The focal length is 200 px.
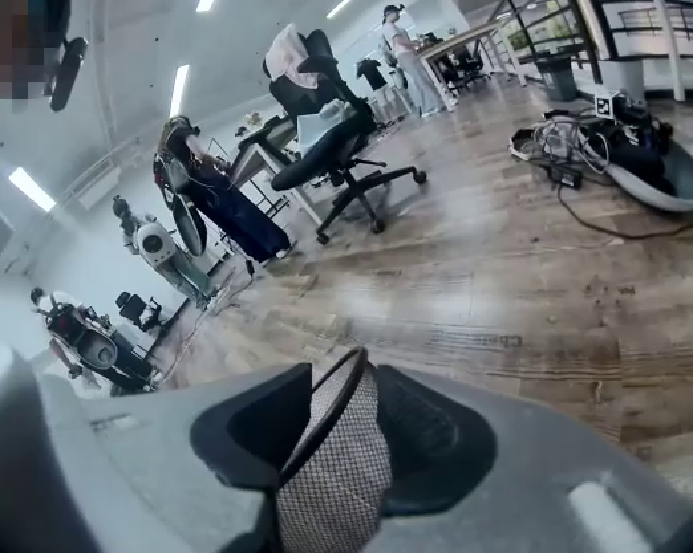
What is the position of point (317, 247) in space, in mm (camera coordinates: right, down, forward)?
(-177, -180, 1223)

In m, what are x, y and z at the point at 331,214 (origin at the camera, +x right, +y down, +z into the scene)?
(-0.088, -0.362, 1.128)

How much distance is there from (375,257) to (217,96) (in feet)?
19.893

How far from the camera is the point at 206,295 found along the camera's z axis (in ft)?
6.707

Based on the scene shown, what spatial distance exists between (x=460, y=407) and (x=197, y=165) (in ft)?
5.560

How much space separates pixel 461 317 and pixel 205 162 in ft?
5.578

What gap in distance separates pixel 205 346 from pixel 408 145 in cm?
250.7

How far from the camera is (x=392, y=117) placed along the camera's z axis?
390.0cm

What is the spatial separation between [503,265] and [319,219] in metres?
1.140

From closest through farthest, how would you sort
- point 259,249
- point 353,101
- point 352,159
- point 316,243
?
1. point 353,101
2. point 352,159
3. point 316,243
4. point 259,249

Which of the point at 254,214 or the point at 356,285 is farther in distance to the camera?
the point at 254,214

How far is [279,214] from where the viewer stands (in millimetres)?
3413

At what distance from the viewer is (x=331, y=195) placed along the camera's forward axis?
6.714 ft

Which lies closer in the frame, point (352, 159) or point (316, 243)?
point (352, 159)

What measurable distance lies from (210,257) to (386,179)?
444.0 centimetres

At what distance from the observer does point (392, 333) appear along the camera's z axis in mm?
512

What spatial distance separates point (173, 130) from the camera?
988 millimetres

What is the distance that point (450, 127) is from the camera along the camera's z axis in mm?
1381

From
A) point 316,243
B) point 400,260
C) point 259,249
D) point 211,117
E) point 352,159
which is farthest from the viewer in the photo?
point 211,117

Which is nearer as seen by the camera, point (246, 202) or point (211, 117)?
point (246, 202)

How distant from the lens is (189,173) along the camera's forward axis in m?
1.051

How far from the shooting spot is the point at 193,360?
4.206 ft

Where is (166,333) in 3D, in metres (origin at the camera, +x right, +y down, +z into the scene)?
(-3.380, 1.130, 2.973)
